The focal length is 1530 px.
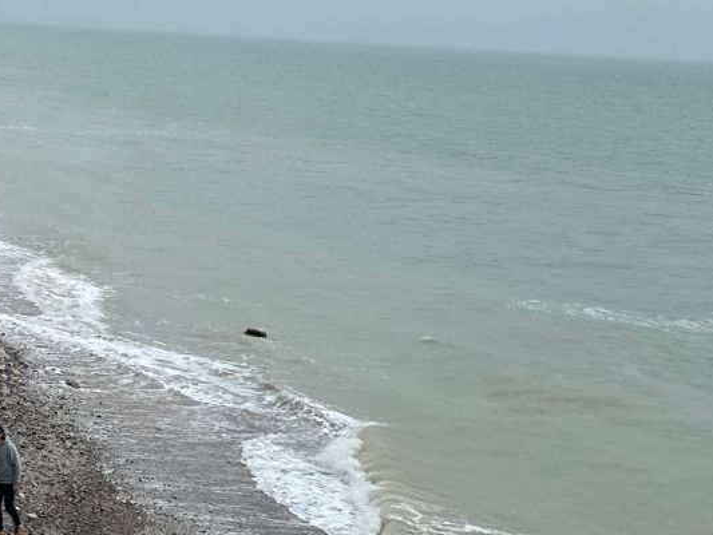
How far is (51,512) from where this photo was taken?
709 inches

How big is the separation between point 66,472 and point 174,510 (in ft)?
5.04

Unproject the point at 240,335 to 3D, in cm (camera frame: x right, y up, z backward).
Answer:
(-229, -132, -3001)

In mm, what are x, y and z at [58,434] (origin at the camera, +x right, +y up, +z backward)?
(-4191, -2356, -21302)

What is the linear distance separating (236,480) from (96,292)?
12.7m

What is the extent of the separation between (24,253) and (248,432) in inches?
599

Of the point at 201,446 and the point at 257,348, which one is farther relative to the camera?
the point at 257,348

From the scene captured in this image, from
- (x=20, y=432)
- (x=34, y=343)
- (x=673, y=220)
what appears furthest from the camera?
(x=673, y=220)

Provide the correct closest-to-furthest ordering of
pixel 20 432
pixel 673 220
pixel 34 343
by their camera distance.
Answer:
pixel 20 432 < pixel 34 343 < pixel 673 220

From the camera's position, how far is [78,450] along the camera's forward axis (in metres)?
20.8

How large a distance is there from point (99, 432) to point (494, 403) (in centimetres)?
777

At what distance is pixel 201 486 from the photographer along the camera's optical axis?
20.5 m

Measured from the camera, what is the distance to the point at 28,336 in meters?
27.3

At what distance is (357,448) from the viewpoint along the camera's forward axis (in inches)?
910

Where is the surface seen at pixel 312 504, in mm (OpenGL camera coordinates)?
(-605, -3133, -20436)

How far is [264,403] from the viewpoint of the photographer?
25036 mm

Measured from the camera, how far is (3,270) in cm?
3372

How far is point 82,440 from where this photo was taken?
69.9 ft

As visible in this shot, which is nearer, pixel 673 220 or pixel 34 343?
pixel 34 343

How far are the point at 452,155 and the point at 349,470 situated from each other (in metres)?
52.9

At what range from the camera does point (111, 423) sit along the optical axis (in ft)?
74.2

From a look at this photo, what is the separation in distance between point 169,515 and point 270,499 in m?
1.75
